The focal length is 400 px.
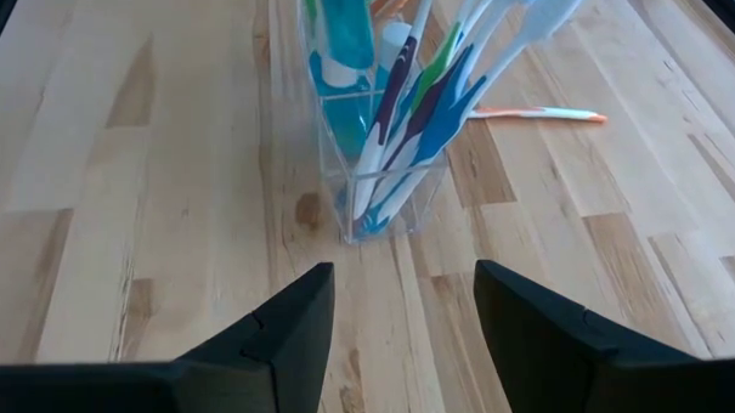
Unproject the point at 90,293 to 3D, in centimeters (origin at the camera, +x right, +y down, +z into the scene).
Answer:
(-16.7, 5.2, 23.6)

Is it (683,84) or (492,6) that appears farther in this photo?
(683,84)

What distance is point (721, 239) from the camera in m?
0.282

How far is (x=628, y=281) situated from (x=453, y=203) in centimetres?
12.8

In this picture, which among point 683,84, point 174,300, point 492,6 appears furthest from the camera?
point 683,84

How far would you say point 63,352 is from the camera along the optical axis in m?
0.218

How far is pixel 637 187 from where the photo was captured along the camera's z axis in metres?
0.302

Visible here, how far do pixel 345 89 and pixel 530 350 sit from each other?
187 millimetres

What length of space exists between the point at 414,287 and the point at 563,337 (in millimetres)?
188

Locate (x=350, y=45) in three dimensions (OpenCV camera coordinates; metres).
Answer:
(-0.009, -0.084, 0.206)

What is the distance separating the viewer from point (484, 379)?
0.737 ft

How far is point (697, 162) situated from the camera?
319mm

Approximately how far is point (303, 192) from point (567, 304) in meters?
0.223

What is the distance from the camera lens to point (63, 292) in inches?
9.26

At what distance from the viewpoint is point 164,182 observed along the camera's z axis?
0.278 m

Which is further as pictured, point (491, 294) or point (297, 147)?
point (297, 147)

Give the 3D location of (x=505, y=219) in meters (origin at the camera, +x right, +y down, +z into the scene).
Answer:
(0.099, 0.009, 0.281)

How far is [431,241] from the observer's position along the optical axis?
268 mm

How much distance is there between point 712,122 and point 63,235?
0.523m

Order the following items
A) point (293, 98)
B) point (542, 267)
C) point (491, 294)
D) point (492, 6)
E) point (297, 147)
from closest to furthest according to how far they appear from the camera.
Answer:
point (491, 294) → point (492, 6) → point (542, 267) → point (297, 147) → point (293, 98)

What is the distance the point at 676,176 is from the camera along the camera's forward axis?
31.1cm

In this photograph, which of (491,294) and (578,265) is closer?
(491,294)

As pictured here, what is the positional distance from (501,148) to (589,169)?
72mm
